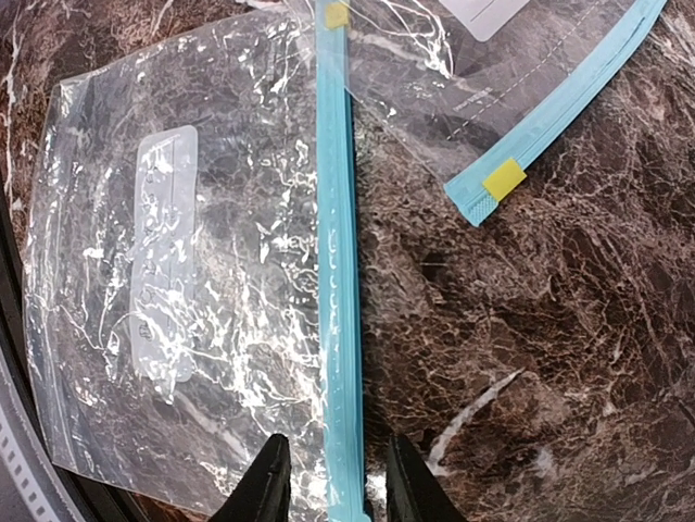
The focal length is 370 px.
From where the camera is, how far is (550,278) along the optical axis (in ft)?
0.376

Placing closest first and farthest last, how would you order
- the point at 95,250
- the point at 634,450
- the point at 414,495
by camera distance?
the point at 414,495
the point at 634,450
the point at 95,250

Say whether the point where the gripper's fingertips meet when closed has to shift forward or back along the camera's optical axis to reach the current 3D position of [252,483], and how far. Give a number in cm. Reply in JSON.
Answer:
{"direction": "back", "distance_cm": 2.5}

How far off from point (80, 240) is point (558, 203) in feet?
0.712

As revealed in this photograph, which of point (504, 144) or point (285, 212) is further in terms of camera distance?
point (285, 212)

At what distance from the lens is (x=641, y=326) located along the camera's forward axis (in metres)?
0.104

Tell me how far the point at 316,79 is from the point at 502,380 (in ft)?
0.441

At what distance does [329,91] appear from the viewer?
0.137 m

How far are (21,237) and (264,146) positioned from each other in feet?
0.581

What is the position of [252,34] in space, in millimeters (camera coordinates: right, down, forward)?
(-40, -107, 150)

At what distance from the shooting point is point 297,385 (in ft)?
0.426

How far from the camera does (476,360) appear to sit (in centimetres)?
11.8

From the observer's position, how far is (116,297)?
15.2 cm

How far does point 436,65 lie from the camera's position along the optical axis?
0.424 feet

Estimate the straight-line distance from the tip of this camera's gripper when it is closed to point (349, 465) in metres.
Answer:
0.033

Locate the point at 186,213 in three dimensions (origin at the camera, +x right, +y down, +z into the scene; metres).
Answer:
(-0.064, -0.020, 0.147)

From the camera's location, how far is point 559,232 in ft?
0.378

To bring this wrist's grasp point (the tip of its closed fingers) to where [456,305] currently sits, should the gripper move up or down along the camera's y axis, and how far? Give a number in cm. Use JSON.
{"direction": "up", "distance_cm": 3.7}

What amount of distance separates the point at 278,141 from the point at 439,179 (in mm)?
64

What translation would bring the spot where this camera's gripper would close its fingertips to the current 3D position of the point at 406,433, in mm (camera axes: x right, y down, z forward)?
(24, 8, 27)

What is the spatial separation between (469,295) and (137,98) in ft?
0.600

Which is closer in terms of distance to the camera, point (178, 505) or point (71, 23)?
point (178, 505)

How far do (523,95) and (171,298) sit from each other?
164 millimetres

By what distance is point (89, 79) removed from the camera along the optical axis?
0.175m

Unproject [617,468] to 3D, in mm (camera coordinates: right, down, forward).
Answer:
(108, 80, 100)

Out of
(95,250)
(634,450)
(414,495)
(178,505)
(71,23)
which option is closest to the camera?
(414,495)

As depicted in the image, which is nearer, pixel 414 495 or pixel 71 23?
pixel 414 495
